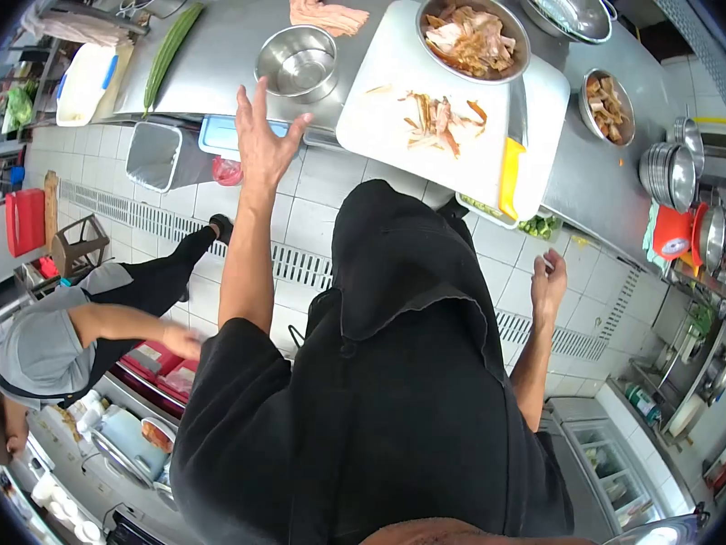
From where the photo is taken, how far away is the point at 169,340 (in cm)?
63.8

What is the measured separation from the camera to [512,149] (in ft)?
1.30

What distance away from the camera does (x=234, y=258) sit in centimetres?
36.9

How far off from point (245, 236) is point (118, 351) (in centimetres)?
72.9

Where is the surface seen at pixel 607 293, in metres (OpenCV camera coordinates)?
(1.730, 0.152, 1.402)

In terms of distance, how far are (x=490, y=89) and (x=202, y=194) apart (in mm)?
1530

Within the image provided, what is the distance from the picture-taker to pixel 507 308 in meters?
1.45

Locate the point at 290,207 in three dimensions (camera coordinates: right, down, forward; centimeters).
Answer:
(-36.8, -33.3, 136.5)

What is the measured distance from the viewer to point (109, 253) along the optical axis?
1555 mm

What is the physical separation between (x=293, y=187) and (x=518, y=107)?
1.14 m

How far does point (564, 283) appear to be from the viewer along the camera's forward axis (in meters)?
0.40

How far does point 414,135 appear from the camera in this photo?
0.42 meters

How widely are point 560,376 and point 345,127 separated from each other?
2.21 meters

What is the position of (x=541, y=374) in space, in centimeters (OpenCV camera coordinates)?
(30.0, 17.3, 37.7)

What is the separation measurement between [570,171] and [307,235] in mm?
1199

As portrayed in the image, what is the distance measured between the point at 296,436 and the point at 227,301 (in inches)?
9.53

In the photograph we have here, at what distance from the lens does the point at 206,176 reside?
1064mm

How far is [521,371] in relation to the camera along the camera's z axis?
0.40m
